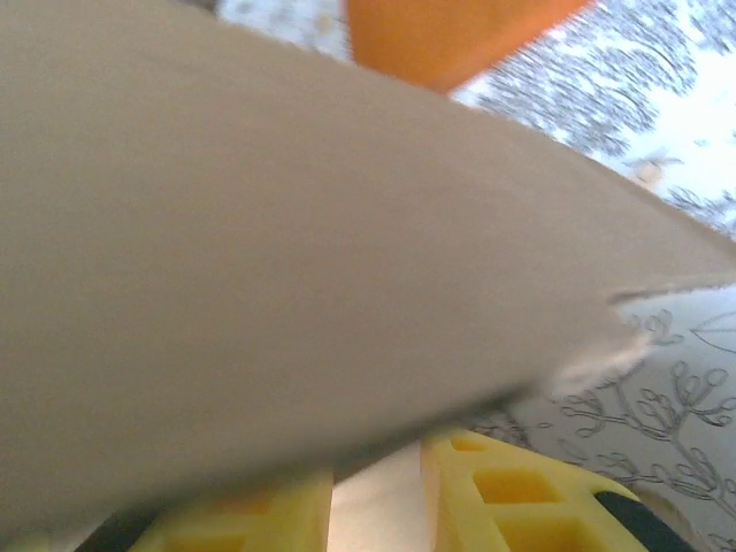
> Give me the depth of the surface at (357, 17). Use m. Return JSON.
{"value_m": 0.245}
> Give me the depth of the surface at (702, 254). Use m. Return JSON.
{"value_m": 0.143}
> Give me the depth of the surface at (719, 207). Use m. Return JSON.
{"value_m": 0.141}
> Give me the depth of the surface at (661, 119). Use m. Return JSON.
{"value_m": 0.154}
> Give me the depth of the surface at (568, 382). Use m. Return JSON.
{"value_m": 0.173}
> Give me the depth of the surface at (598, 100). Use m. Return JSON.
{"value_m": 0.169}
